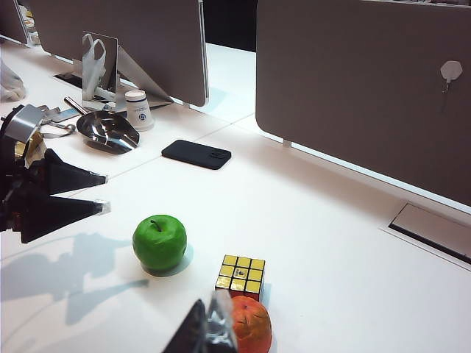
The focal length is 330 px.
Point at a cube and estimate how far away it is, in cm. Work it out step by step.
Pixel: (241, 273)
Opposite edges: (218, 273), (262, 280)
Span in pixels = √((262 − 218)² + (280 − 273)²) = 45 px
True span ≈ 5.8 cm
Depth = focal length × true span / span in pixels = 330 × 5.8 / 45 = 42.5 cm
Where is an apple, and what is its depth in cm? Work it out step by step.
Pixel: (159, 238)
Opposite edges: (155, 215), (164, 270)
Span in pixels = √((164 − 155)² + (270 − 215)²) = 56 px
True span ≈ 8.5 cm
Depth = focal length × true span / span in pixels = 330 × 8.5 / 56 = 50.1 cm
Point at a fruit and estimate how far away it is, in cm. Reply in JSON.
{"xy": [252, 325], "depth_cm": 37.1}
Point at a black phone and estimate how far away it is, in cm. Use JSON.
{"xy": [210, 157], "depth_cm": 79.5}
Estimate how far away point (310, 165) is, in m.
0.784
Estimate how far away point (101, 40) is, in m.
1.017
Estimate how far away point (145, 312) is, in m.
0.461
